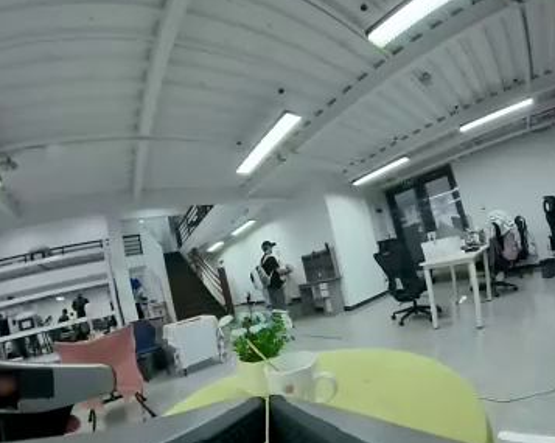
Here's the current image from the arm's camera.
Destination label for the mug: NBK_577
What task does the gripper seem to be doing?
Handling a thin stick near a mug
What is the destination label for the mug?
The destination label for the mug is NBK_577.
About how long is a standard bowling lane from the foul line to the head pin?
It is about 18.3 metres, or 60 feet, long.
When you look at this picture and think about how far things are from the camera, which would you say is nearer, the spot at (352, 258) or the spot at (453, 257)?
Of the spot at (352, 258) and the spot at (453, 257), nearest the camera position is the spot at (453, 257).
Who's closer to the camera, the spot at (76, 139) or the spot at (115, 257)?
Between the spot at (76, 139) and the spot at (115, 257), the one closer to the camera is the spot at (76, 139).
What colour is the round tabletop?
The round tabletop is yellow-green.
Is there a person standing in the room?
Yes, a person is standing in the room.
which is deeper the spot at (389, 322) or the cup @ (297, 381)
Given the spot at (389, 322) and the cup @ (297, 381), the farther one from the lens is the spot at (389, 322).
Based on this photo, what's the distance between the spot at (453, 257) and the cup @ (297, 381)? Round it.
Taking depth into account, the spot at (453, 257) and the cup @ (297, 381) are 271 cm apart.
